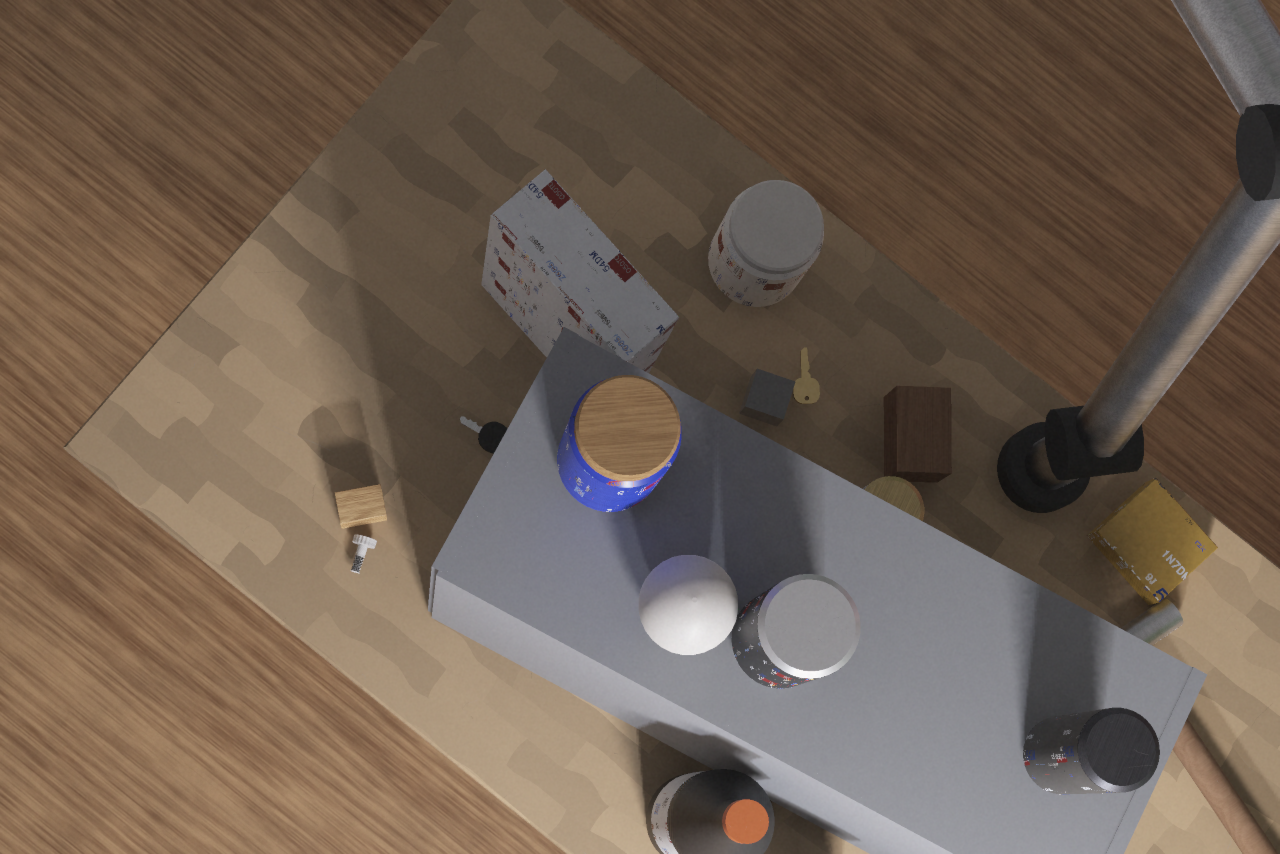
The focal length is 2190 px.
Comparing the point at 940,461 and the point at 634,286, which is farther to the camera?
the point at 940,461

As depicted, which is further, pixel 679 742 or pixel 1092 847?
pixel 679 742

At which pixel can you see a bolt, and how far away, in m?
[361,550], 1.796 m

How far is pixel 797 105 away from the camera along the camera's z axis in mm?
2558

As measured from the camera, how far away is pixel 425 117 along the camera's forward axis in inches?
74.00

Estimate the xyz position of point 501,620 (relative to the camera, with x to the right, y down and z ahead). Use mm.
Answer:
(-98, 137, 1547)

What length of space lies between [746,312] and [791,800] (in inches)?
16.69

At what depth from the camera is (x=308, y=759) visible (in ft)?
7.779

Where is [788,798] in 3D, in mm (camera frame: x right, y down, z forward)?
(116, 290, 1713)

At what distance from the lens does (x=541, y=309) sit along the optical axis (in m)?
1.733

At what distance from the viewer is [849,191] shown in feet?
8.353

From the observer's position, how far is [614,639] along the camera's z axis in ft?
4.882

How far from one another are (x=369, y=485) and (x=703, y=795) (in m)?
0.416

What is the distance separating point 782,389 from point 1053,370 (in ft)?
2.579

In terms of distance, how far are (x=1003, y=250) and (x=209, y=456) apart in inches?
43.32

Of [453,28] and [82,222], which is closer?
[453,28]

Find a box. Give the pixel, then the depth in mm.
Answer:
[1152, 541], 1850 mm

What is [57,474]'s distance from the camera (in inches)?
94.34

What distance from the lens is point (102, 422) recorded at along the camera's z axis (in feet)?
5.926
